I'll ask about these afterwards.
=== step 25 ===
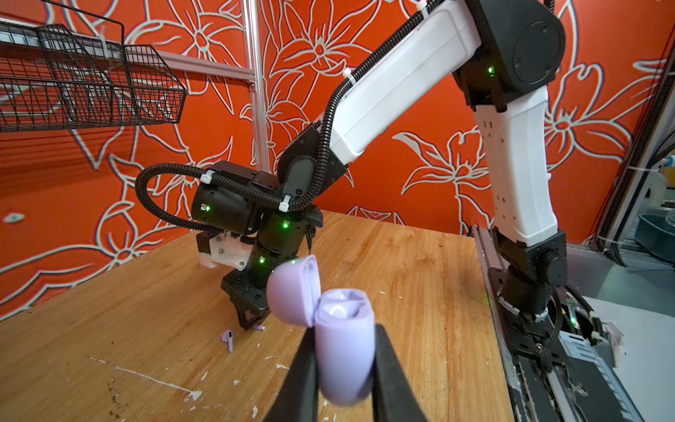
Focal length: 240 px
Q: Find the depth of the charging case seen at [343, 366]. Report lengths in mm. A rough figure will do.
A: 70 mm
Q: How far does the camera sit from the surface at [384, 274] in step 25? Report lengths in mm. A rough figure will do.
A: 485 mm
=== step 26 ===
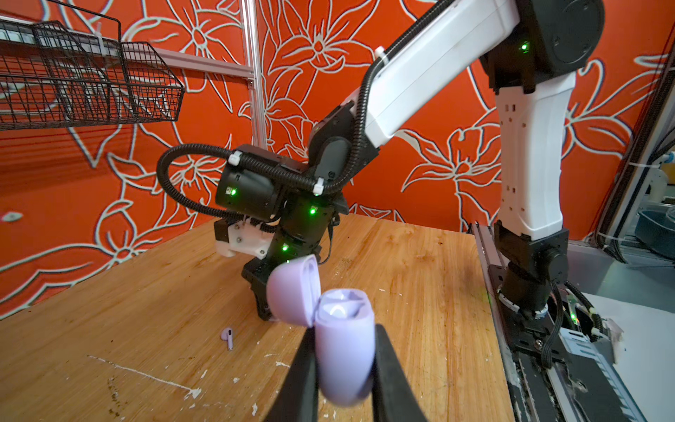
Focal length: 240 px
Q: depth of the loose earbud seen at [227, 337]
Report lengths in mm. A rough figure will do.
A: 334 mm
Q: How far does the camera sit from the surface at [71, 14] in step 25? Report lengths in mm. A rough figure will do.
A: 404 mm
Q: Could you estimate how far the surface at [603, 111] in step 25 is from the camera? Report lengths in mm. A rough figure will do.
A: 526 mm
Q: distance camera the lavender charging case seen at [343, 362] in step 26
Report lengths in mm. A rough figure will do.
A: 70 mm
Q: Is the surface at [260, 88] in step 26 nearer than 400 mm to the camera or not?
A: nope
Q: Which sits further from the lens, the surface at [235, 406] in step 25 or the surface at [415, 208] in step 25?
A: the surface at [415, 208] in step 25
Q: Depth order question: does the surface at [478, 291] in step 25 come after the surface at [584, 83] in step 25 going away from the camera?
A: nope
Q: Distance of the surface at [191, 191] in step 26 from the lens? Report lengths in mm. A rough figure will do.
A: 660 mm
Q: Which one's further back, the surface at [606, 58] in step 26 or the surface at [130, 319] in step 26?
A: the surface at [606, 58] in step 26
